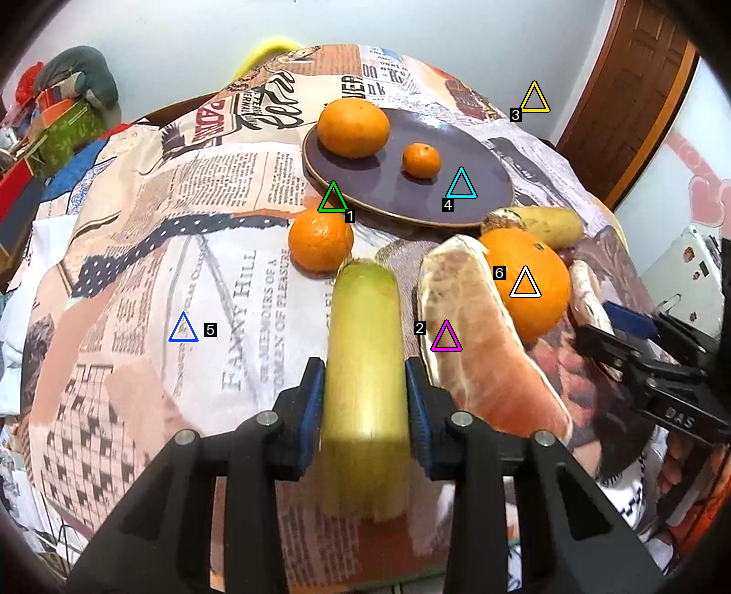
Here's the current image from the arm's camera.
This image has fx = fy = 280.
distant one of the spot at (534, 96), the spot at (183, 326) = the spot at (534, 96)
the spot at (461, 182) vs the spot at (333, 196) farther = the spot at (461, 182)
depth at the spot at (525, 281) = 11.6 cm
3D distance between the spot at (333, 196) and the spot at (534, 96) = 217.4 cm
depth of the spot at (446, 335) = 12.3 cm
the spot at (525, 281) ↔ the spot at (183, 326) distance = 16.9 cm
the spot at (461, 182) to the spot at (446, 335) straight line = 16.9 cm
